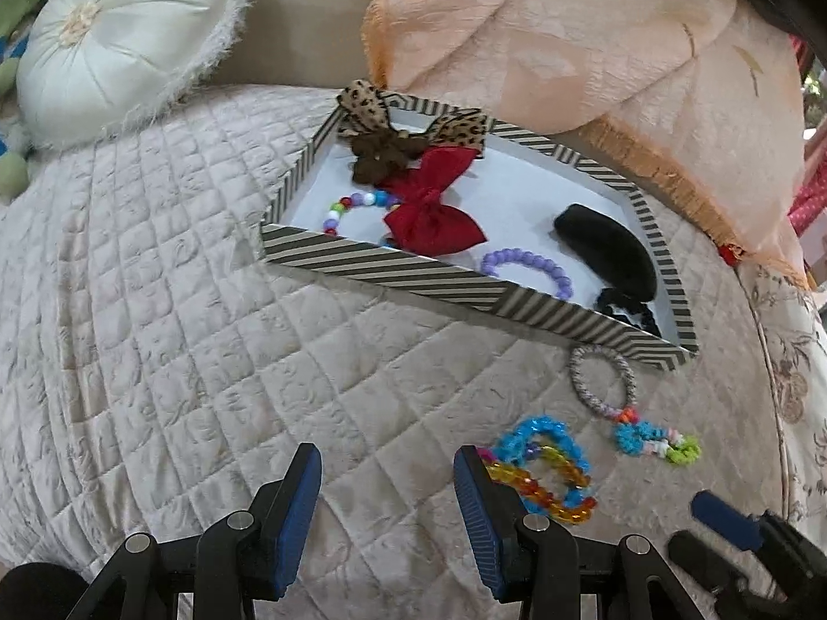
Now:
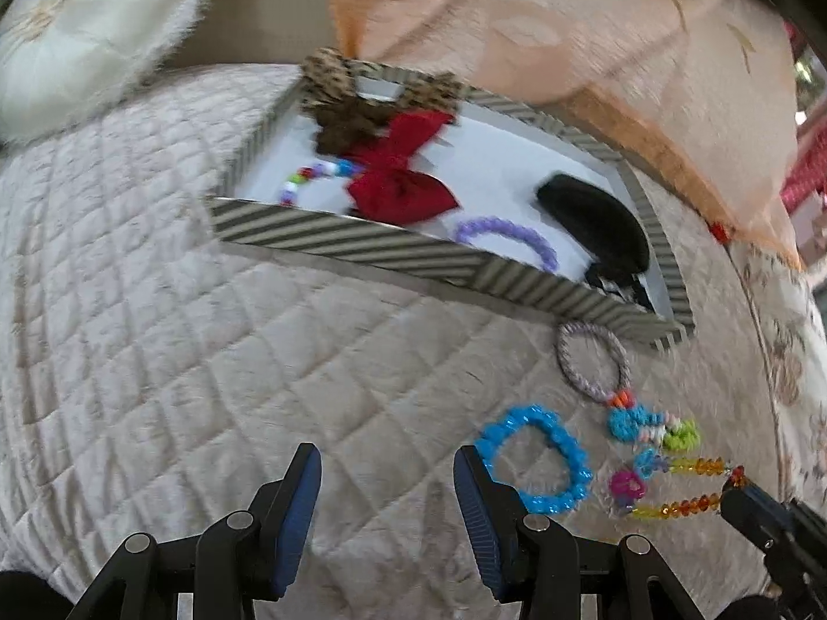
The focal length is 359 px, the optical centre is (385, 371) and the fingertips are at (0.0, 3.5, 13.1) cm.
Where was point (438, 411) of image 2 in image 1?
[465, 422]
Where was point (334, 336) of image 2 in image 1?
[374, 353]
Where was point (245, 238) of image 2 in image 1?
[292, 262]
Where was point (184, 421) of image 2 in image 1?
[237, 425]
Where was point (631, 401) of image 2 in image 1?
[636, 417]
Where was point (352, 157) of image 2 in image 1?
[387, 188]
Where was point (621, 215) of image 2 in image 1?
[631, 244]
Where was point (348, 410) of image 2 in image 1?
[387, 419]
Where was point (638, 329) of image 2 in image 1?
[645, 351]
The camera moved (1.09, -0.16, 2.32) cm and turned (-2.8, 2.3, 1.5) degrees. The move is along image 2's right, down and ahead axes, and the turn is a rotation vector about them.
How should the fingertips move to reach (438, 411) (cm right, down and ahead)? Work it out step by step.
In image 1: (465, 422)
Lens distortion: too large to triangulate
Depth by eye: about 16.9 cm
Right of the camera = (x - centre x) * depth / focal length = (438 - 385) * 16.9 / 359 = 2.5 cm
Down from the camera = (y - centre y) * depth / focal length = (411 - 371) * 16.9 / 359 = 1.9 cm
Offset = (right, down, depth) - fingertips = (2.5, 1.9, 16.9) - (0.0, 3.5, 13.1) = (2.5, -1.6, 3.8) cm
If I closed now, would that point be between the fingertips? no
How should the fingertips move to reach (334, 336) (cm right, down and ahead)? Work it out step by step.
In image 1: (374, 353)
Lens distortion: small
Corrected for the turn = (374, 353) rotated by (2.8, -2.3, -1.5) degrees = (359, 336)
Disparity in x = 359 - 334 = 25 px
Pixels from centre = 359 - 385 = -26 px
Depth = (focal length * move right - pixels from centre * move ahead) / disparity = (359 * 1.09 - (-26) * 2.32) / 25 = (391.31 - (-60.32)) / 25 = 451.63 / 25 = 18.1 cm
Right of the camera = (x - centre x) * depth / focal length = (334 - 385) * 18.1 / 359 = -2.6 cm
Down from the camera = (y - centre y) * depth / focal length = (336 - 371) * 18.1 / 359 = -1.8 cm
Offset = (right, down, depth) - fingertips = (-2.6, -1.8, 18.1) - (0.0, 3.5, 13.1) = (-2.6, -5.3, 5.0) cm
If I closed now, would that point be between the fingertips? no
